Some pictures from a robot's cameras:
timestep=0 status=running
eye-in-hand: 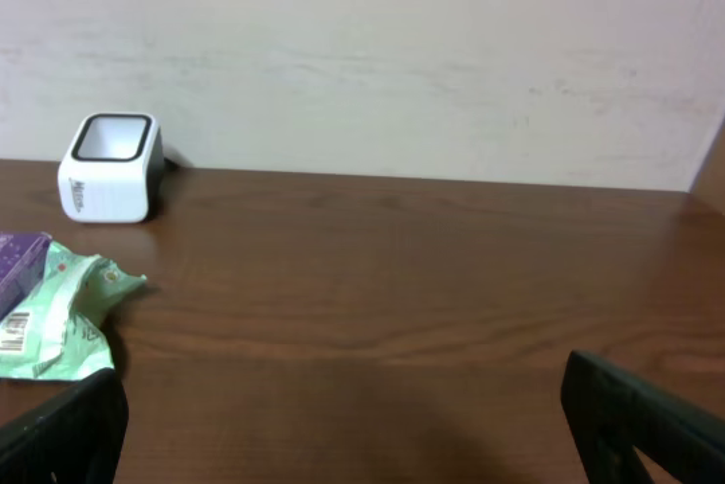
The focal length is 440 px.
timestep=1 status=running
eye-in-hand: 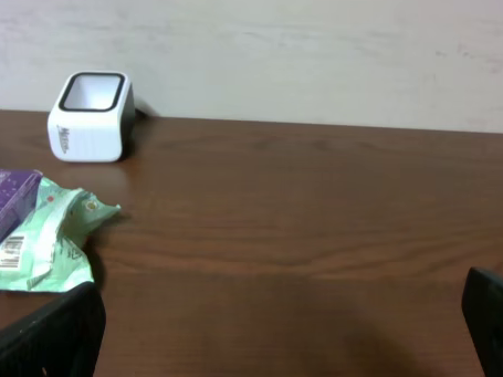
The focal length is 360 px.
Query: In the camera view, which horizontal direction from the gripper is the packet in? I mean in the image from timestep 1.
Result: Left
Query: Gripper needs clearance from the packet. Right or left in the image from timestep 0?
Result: Right
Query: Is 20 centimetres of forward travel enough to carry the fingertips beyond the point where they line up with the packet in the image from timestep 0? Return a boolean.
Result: True
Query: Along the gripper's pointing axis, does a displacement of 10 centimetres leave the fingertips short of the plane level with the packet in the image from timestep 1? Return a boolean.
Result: True
